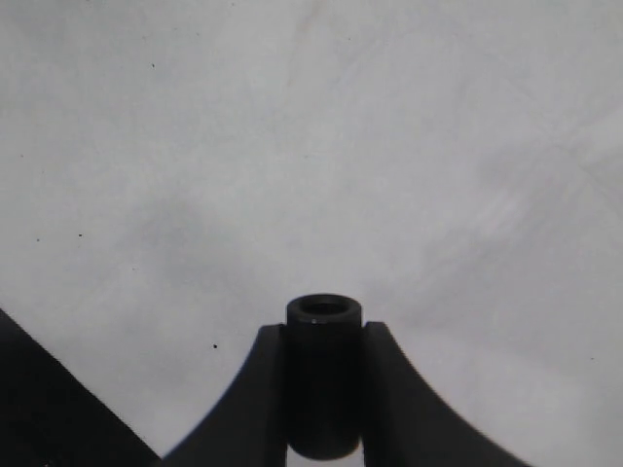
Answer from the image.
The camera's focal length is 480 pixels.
Depth reading at the black sleeve located at (x=324, y=374)? Tell me briefly.
Somewhere near 4.1in.
If I'm looking through this camera, how far away is the spot at pixel (x=538, y=444)? Tell me briefly.
Roughly 11.7in.
What distance is the spot at pixel (x=349, y=112) from the camera at? Tell me briefly.
Somewhere near 11.3in.
What depth does the camera see the spot at pixel (x=158, y=37) at? Answer in a sentence.
Its depth is about 11.0in.
Depth reading at the spot at pixel (x=223, y=409)? Tell me briefly.
3.3in.
What is the distance between the camera and the spot at pixel (x=57, y=192)? Answer in a sentence.
Its depth is about 11.0in.
Distance of the spot at pixel (x=327, y=301) from the lens? Tell me briefly.
Depth: 4.8in.
